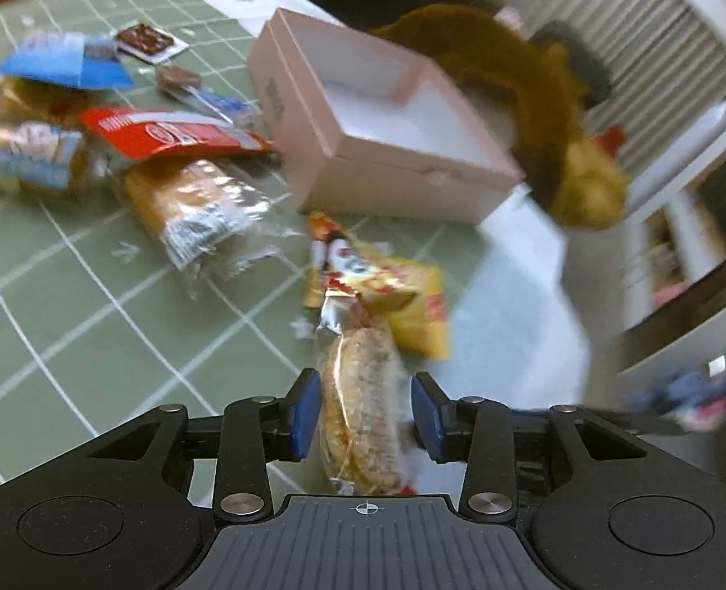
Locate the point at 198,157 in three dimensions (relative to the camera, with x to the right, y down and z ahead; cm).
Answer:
(-9.3, -7.7, 21.7)

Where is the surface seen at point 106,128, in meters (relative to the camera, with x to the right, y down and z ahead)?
(-0.132, -0.084, 0.175)

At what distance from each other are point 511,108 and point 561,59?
141.1 centimetres

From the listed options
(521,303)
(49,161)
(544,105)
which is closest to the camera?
(49,161)

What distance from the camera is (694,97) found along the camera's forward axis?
2.94 metres

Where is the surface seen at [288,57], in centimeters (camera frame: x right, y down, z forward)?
(-5.8, -18.4, 28.6)

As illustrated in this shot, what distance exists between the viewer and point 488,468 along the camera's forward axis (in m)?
0.07

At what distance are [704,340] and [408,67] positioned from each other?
2.17 metres

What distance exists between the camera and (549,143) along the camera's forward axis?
70.2cm

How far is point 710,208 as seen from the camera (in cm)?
243.5

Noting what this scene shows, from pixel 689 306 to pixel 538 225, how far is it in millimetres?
2206

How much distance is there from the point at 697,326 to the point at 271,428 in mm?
2401

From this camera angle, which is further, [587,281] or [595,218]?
[587,281]

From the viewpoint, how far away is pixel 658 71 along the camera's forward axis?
3.05 m

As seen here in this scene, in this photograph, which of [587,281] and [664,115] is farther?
[664,115]

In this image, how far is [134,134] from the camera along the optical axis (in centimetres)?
18.0

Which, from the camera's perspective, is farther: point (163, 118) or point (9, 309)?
point (163, 118)

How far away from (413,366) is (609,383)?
2.20 meters

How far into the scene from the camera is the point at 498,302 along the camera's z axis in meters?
0.35

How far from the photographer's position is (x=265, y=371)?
8.24 inches

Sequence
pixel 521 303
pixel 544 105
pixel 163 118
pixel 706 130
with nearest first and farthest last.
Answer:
pixel 163 118 → pixel 521 303 → pixel 544 105 → pixel 706 130

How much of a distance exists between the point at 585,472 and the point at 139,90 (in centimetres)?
34.7

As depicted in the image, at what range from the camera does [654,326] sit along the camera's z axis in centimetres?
207.8
